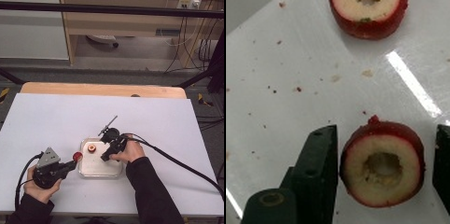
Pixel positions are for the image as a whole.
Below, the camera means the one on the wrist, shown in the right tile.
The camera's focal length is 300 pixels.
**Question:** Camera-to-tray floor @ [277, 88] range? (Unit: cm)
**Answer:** 13.0 centimetres.

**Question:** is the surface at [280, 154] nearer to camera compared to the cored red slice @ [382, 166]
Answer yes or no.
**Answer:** No.

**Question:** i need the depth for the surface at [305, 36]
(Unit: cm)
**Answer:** 13.0 centimetres.

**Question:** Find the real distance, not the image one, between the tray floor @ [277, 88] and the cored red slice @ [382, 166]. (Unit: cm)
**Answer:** 5.8 centimetres.

